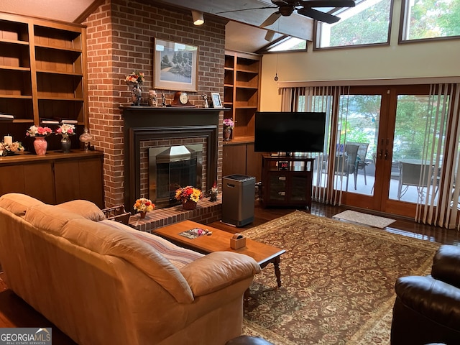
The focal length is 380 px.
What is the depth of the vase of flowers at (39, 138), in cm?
402.0
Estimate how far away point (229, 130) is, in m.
6.28
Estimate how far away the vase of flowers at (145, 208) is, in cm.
432.0
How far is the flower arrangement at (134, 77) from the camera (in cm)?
424.2
